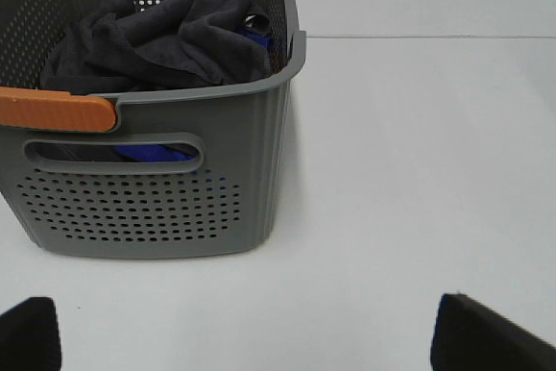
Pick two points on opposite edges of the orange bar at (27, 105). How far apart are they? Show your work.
Actual span ~ 2.5 cm
Opposite edges: (26, 127), (29, 89)
Apparent span = sqrt((29 - 26)**2 + (127 - 89)**2) = 38 px
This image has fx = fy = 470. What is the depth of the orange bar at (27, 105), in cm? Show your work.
Distance from the camera = focal length * actual span / apparent span = 470 * 2.5 / 38 = 30.9 cm
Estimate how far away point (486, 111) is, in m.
0.59
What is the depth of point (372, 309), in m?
0.41
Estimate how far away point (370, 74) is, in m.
0.64
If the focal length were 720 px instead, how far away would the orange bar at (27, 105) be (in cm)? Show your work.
Distance from the camera = focal length * actual span / apparent span = 720 * 2.5 / 38 = 47.4 cm
